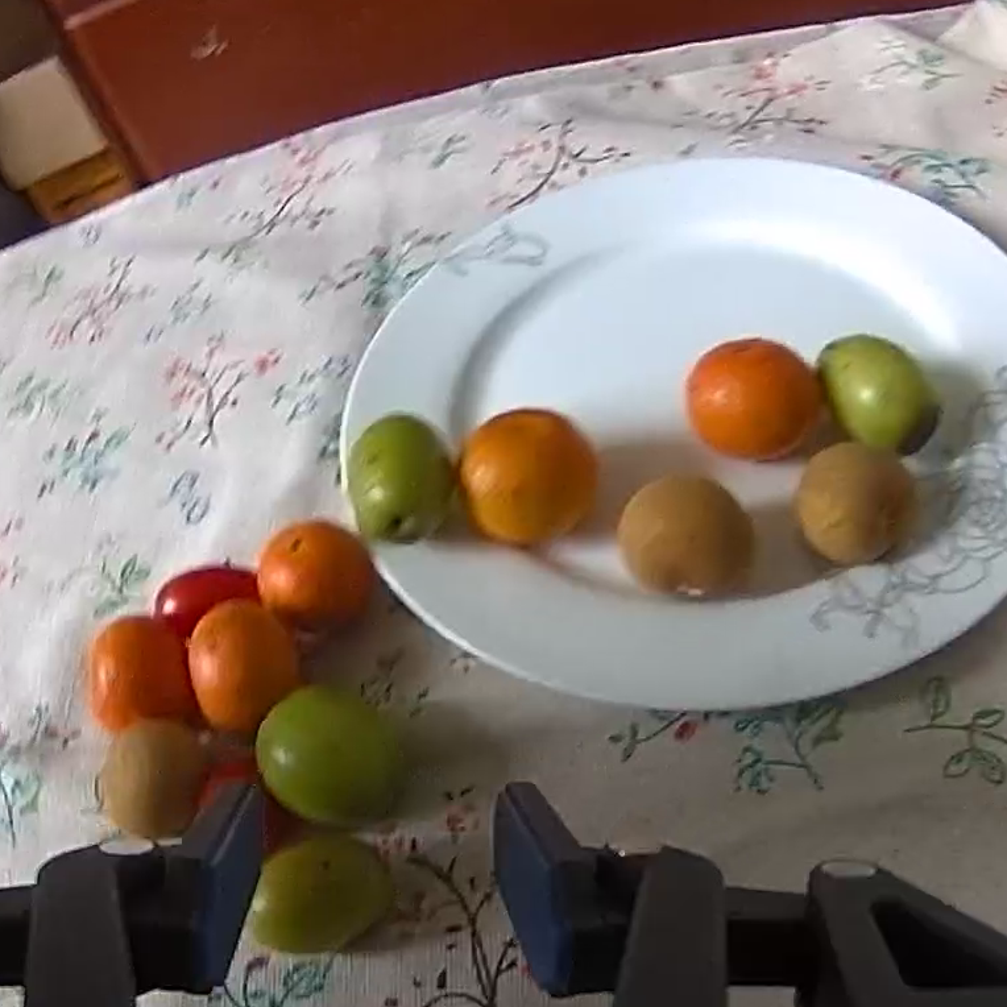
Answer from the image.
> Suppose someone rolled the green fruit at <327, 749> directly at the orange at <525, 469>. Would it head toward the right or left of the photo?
right
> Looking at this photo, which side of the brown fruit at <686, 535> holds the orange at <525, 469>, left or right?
left
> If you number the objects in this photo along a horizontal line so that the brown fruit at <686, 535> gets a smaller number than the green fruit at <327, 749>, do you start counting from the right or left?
right
